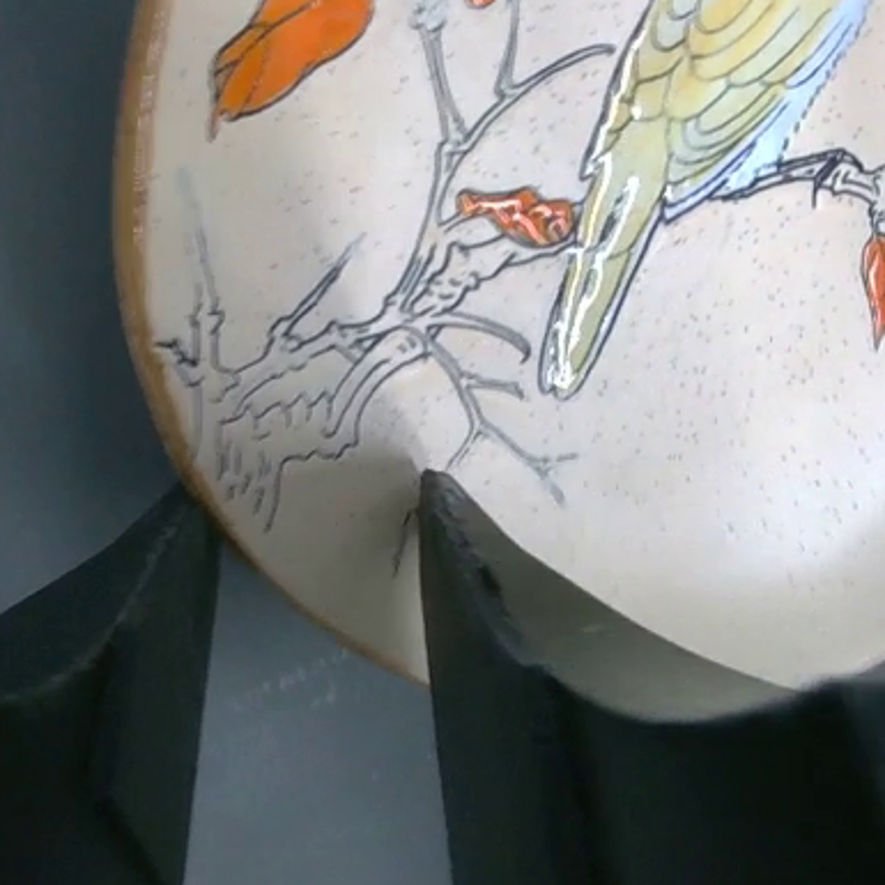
* **the cream floral plate at (x=582, y=173) lateral displacement from the jaws:** right by 4.5 cm
* **the cream floral plate at (x=582, y=173) forward separation from the gripper tips along the gripper's pointing direction:** 4.5 cm
